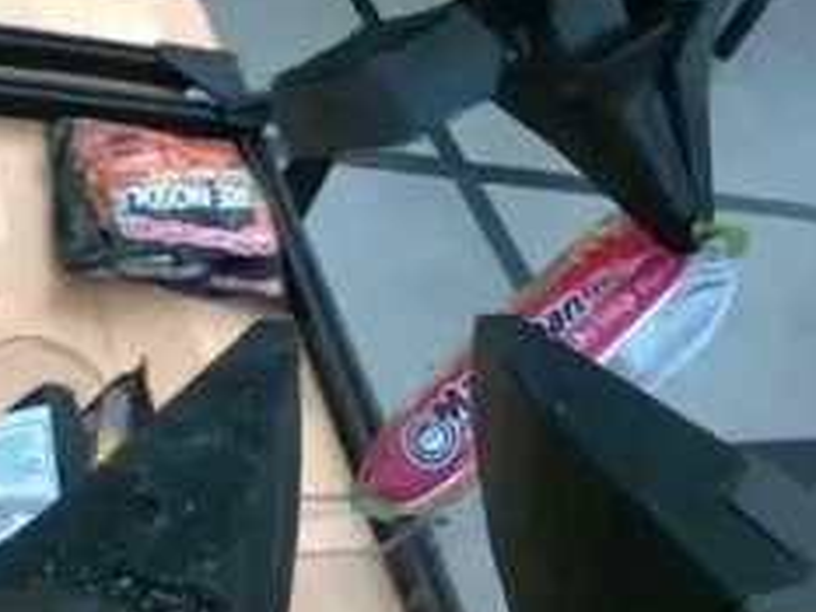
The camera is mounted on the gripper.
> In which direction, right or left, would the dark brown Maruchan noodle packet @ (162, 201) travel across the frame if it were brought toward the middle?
right
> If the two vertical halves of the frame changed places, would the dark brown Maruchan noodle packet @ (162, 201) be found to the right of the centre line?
yes
